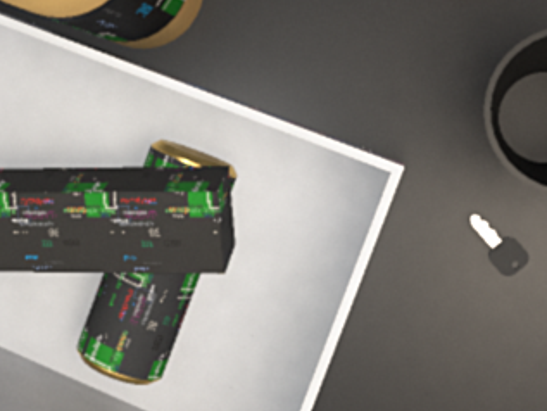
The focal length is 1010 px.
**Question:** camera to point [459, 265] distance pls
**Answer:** 0.593 metres

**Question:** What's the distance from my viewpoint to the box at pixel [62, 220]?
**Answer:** 0.536 metres

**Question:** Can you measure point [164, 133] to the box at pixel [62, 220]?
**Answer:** 0.100 metres

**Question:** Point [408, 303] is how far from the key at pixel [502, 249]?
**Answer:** 0.063 metres

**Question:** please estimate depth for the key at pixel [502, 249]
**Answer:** 0.586 metres

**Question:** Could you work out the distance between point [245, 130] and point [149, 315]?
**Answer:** 0.124 metres

